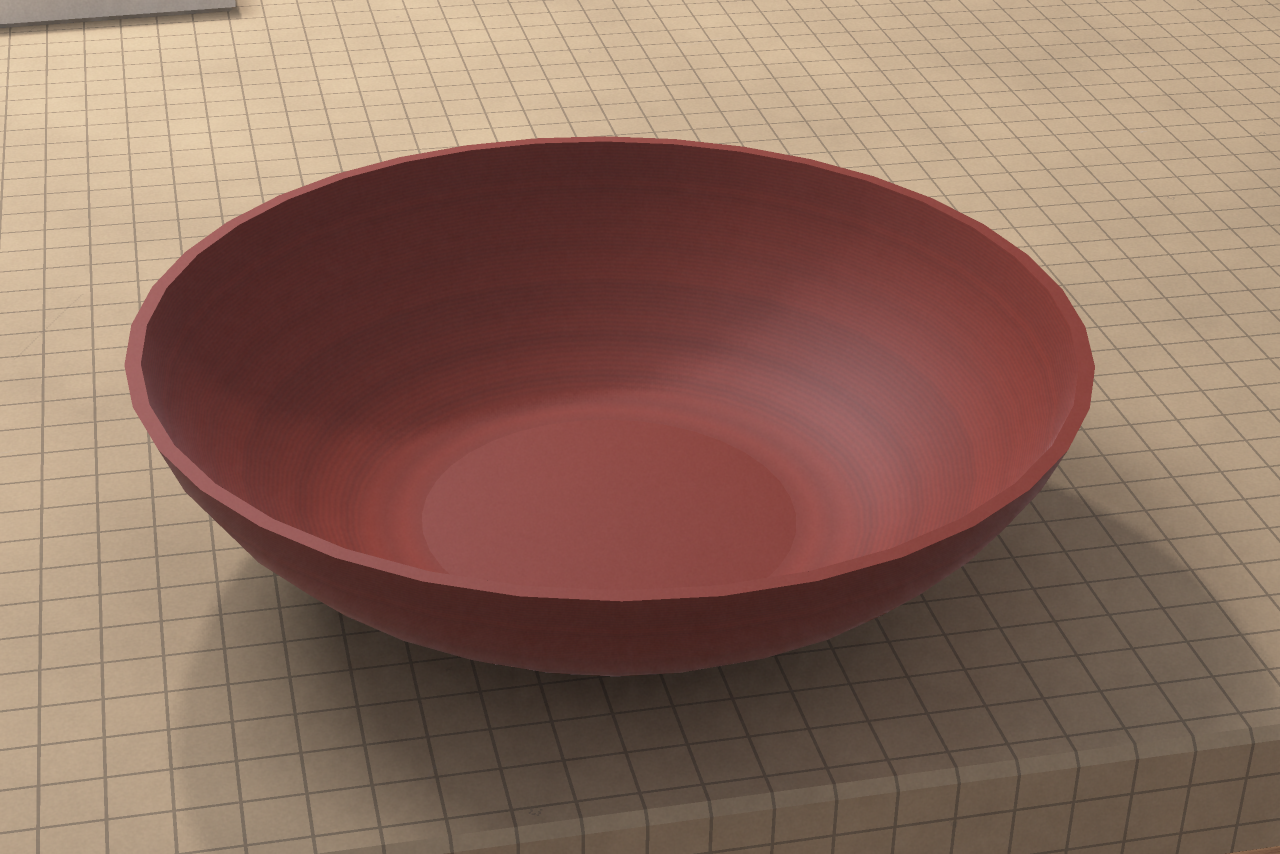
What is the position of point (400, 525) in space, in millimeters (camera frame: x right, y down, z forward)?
(-48, 20, 447)

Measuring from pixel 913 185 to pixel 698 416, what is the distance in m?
0.15

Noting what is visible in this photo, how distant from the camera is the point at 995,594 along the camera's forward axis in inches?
17.24

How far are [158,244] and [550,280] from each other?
0.391 feet

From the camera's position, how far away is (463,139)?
62.7 centimetres

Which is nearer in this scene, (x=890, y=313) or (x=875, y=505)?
(x=875, y=505)

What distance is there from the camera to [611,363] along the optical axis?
49.9 centimetres

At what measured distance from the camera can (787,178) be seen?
0.50m

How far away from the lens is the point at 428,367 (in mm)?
489

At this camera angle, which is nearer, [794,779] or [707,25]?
[794,779]

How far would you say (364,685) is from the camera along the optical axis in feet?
1.34

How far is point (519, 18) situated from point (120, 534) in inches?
12.15

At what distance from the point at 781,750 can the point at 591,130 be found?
0.28m

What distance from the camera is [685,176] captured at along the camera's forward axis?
507 mm

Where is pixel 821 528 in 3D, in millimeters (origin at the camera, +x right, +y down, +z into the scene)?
(37, 21, 449)

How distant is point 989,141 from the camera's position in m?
0.63

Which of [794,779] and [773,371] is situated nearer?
[794,779]
